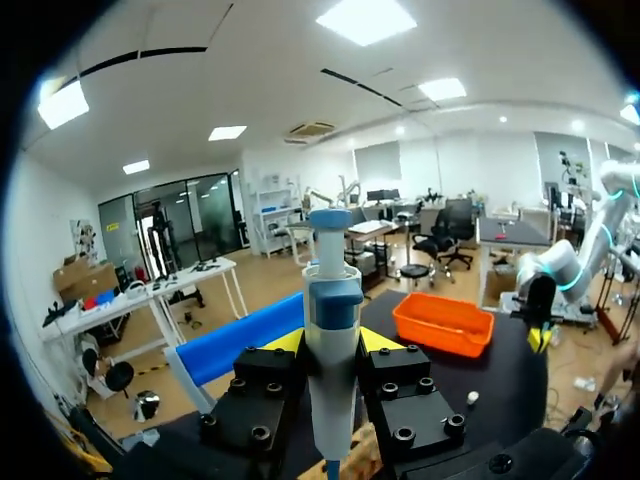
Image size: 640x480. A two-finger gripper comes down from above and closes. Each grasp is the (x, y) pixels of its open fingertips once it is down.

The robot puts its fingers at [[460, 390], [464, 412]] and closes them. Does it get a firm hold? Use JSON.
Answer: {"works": false, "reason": "slips"}

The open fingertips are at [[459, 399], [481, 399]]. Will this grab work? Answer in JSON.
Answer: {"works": true}

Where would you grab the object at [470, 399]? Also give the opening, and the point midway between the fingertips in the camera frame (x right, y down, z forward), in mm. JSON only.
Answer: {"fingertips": [[468, 389], [472, 411]], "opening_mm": 65, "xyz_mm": [306, 327, 301]}

